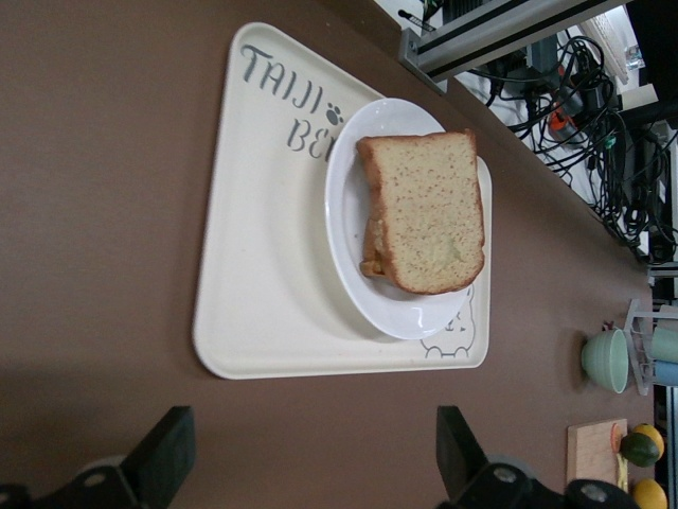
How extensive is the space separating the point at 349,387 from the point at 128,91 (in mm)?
279

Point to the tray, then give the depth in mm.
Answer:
[266, 276], 306 mm

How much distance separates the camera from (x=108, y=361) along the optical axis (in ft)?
0.77

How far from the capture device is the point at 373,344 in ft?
1.26

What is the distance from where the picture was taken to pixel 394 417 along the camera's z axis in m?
0.40

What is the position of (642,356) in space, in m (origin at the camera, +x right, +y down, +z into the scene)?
(0.747, 0.243, 1.011)

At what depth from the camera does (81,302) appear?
22.6cm

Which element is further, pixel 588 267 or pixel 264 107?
pixel 588 267

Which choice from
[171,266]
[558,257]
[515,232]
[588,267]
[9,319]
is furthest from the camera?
[588,267]

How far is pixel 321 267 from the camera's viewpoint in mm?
344

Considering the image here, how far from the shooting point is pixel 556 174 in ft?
2.45

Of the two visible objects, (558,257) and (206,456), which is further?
(558,257)

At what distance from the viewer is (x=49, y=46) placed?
222 mm

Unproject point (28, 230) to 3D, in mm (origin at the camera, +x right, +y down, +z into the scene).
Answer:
(-163, -15, 211)

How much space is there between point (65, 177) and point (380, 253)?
0.23m

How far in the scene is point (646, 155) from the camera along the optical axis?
106.6cm

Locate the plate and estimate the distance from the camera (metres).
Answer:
[345, 212], 0.367 metres

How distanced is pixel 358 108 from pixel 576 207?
614mm

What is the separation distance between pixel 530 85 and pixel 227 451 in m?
0.63
